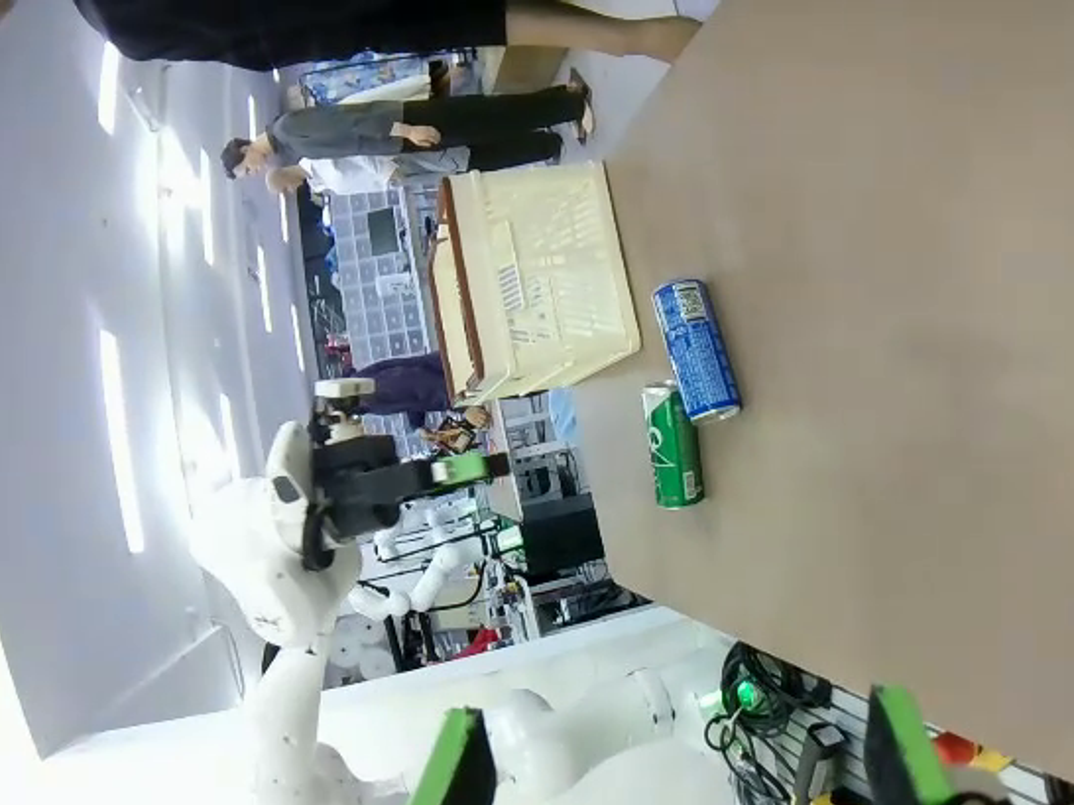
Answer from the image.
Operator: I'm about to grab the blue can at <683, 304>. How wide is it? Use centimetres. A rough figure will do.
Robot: Around 5 cm.
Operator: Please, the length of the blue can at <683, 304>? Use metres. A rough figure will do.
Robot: Around 0.13 m.
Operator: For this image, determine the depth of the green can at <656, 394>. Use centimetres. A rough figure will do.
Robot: Around 72 cm.
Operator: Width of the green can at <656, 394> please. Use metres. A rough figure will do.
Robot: Around 0.05 m.
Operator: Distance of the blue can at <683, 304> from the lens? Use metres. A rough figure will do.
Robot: Around 0.63 m.
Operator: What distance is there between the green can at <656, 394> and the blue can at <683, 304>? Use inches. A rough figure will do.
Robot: Around 5 in.
